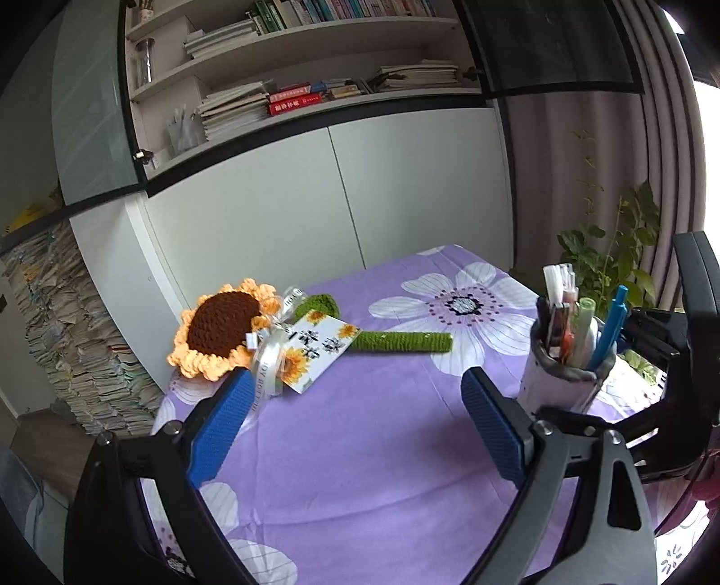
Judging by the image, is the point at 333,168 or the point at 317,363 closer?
the point at 317,363

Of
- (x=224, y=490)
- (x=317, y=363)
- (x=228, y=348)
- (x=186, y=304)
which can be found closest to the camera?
(x=224, y=490)

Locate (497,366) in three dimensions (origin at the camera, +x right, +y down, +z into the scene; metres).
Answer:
(0.148, 0.079, 0.268)

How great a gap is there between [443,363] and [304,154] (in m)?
0.573

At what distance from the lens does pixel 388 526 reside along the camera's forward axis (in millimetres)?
155

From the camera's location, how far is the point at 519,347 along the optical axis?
0.924 ft

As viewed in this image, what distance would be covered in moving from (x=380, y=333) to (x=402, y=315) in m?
0.072

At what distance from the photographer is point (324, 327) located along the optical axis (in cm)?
35.4

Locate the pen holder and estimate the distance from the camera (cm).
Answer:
[565, 373], 12.9 cm

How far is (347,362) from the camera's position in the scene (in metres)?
0.335

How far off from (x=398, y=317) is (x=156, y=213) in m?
0.664

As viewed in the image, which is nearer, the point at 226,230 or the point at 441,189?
the point at 226,230

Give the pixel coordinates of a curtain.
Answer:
(652, 171)

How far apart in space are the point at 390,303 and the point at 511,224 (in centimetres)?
68.0

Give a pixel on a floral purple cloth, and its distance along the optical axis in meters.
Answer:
(383, 428), 0.242 meters

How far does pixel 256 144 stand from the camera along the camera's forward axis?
1.901ft

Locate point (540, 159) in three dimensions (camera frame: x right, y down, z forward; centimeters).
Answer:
(56.4, -42.5, 65.9)

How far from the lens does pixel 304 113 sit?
57.3cm

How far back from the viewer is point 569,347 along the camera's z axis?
0.136 meters

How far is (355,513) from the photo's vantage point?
0.558 ft
